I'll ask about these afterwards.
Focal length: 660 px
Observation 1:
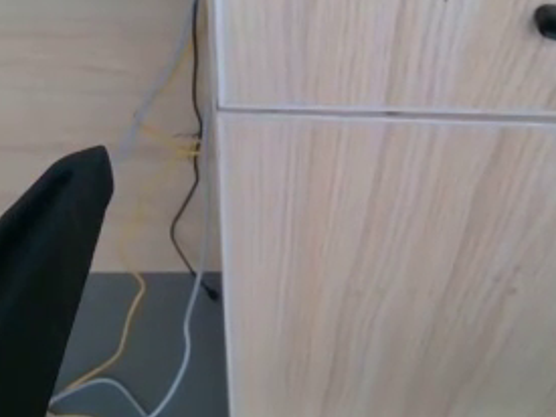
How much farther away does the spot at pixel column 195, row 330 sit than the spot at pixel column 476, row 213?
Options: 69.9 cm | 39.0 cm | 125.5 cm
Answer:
69.9 cm
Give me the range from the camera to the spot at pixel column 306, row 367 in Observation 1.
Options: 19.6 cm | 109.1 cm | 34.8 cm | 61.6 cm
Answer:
61.6 cm
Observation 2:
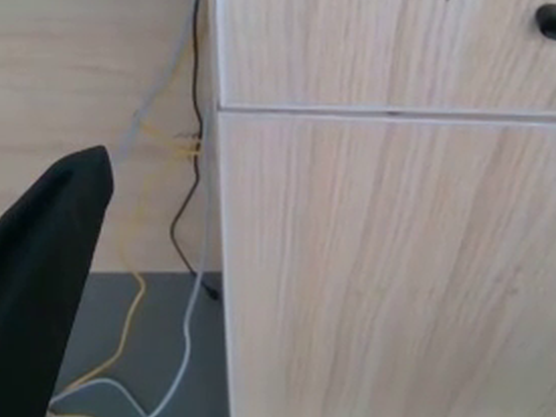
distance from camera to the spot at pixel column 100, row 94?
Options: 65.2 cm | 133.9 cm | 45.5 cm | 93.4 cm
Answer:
93.4 cm
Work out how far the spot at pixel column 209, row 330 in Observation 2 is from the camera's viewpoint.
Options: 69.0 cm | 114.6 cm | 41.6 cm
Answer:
114.6 cm
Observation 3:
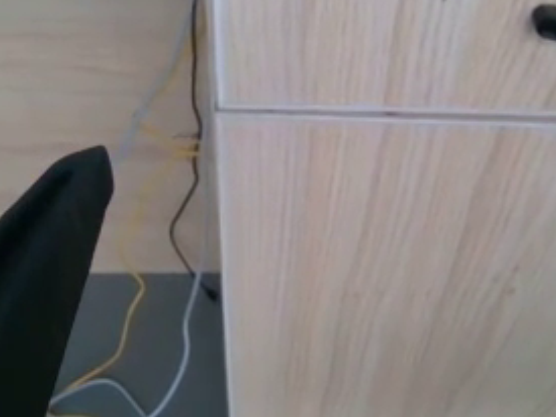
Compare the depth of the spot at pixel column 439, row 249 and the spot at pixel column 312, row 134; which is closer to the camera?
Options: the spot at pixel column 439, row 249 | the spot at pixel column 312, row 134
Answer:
the spot at pixel column 312, row 134
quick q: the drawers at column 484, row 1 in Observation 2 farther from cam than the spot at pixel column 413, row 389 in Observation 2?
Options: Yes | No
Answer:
No
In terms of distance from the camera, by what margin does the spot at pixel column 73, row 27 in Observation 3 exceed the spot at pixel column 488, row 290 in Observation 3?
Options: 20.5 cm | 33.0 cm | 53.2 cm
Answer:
33.0 cm
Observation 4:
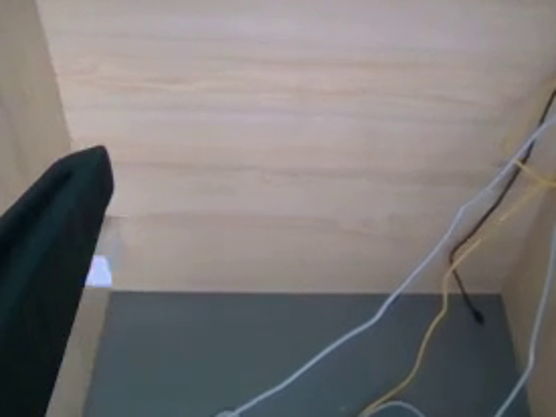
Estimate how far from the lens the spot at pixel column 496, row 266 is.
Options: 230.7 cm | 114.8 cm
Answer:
114.8 cm
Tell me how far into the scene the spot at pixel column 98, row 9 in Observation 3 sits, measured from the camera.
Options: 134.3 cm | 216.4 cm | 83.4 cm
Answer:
83.4 cm
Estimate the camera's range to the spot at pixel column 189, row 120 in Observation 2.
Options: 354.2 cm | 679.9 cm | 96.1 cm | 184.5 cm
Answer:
96.1 cm
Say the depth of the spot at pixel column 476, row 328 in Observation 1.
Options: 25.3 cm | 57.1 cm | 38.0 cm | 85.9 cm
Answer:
57.1 cm
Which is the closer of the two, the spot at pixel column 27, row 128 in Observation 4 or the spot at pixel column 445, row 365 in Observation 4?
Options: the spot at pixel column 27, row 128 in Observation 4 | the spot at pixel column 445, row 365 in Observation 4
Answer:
the spot at pixel column 27, row 128 in Observation 4
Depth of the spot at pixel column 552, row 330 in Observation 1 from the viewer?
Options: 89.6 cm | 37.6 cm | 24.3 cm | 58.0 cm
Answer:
58.0 cm
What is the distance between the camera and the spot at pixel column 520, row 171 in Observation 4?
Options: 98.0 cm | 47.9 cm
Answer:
98.0 cm
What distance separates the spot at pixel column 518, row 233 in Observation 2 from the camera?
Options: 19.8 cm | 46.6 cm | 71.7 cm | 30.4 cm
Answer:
46.6 cm
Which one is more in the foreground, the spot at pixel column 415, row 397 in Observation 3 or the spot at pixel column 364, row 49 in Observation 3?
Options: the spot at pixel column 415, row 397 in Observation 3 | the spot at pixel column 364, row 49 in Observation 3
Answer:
the spot at pixel column 364, row 49 in Observation 3
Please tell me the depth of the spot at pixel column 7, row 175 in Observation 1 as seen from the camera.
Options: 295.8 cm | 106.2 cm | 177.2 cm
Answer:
106.2 cm
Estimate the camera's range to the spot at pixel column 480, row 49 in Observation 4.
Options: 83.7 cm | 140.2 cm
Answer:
83.7 cm
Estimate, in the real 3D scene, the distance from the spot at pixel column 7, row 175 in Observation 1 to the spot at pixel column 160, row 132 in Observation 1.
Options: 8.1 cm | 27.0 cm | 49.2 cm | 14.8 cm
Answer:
27.0 cm
